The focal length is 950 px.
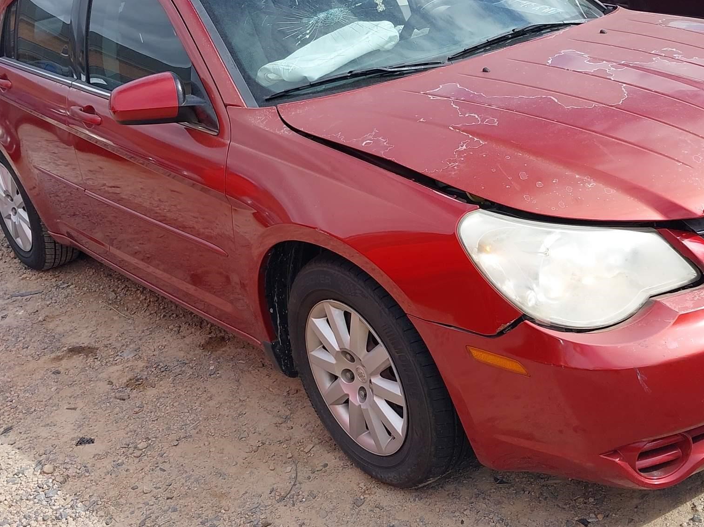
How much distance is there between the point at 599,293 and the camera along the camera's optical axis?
88.9 inches

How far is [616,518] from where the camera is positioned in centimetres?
267

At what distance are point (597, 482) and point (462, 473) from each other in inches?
26.3

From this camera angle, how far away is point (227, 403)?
3.73 metres

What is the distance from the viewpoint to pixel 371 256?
8.44 ft

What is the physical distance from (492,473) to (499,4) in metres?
1.76

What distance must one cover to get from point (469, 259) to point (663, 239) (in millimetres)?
485

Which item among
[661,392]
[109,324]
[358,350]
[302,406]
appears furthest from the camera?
[109,324]

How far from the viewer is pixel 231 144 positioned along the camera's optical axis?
3.11 meters

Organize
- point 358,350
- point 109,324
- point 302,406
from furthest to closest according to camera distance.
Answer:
point 109,324 → point 302,406 → point 358,350

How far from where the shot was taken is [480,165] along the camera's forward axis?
2.47m

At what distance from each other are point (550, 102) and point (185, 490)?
1739 millimetres

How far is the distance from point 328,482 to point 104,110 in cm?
176

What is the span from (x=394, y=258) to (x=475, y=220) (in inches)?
10.3

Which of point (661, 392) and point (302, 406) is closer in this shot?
point (661, 392)

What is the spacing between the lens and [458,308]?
2.38 meters

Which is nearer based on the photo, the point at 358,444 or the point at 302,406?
the point at 358,444

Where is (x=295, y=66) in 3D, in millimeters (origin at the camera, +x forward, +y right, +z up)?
(3206, -190, 664)

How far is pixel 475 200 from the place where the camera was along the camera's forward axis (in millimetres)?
2413

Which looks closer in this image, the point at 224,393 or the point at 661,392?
the point at 661,392

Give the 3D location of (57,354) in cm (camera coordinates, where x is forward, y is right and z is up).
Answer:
(445, -132, -41)

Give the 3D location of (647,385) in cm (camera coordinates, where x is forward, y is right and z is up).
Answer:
(217, 69, -29)

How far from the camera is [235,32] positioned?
328 cm
